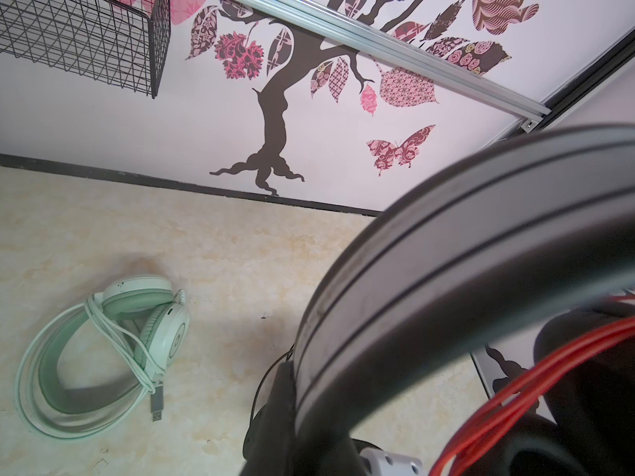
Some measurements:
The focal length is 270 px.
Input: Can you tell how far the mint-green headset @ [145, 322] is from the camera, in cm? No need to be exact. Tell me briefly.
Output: The mint-green headset @ [145, 322] is at a depth of 40 cm.
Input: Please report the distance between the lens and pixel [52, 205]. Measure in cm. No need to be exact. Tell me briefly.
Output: Pixel [52, 205] lies at roughly 48 cm from the camera.
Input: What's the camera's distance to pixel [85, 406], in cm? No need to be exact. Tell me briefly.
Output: The z-distance from the camera to pixel [85, 406] is 38 cm.
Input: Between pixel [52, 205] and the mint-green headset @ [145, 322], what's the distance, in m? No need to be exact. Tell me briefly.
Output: The Euclidean distance from pixel [52, 205] to the mint-green headset @ [145, 322] measures 0.31 m.
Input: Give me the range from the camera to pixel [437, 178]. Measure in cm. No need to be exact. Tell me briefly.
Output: Seen from the camera, pixel [437, 178] lies at a depth of 6 cm.
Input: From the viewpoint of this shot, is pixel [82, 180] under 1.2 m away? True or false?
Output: True.
